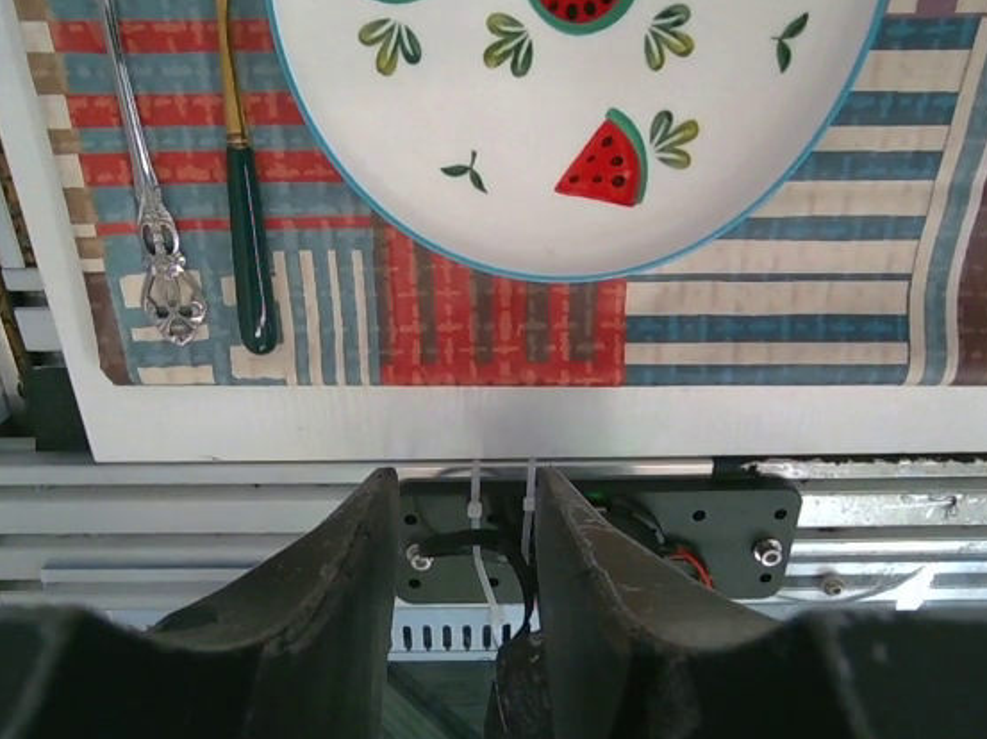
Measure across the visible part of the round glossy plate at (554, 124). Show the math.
Actual size ≈ 18.5 cm
Edge pixels: (309, 124), (829, 124)
Apparent size = 829 - 309 = 520 px
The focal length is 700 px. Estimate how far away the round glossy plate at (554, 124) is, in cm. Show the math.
Depth = focal length · actual size / apparent size = 700 · 18.5 / 520 = 24.9 cm
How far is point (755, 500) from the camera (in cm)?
33.8
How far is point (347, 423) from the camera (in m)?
0.325
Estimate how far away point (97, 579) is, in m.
0.362
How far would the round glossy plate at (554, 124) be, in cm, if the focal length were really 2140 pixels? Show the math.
Depth = focal length · actual size / apparent size = 2140 · 18.5 / 520 = 76.1 cm
